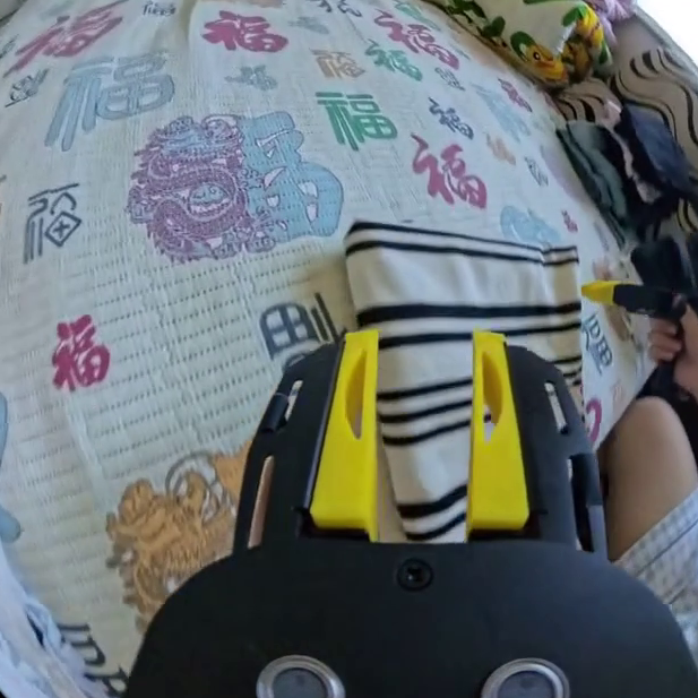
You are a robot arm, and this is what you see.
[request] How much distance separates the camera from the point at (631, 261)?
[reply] About 15.8 inches from the camera.
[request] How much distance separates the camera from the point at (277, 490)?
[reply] About 2.9 inches from the camera.
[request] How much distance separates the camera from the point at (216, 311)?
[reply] About 8.3 inches from the camera.
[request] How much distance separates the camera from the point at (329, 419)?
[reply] About 3.4 inches from the camera.
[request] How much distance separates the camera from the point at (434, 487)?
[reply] About 8.2 inches from the camera.
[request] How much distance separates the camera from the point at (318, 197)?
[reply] About 10.2 inches from the camera.
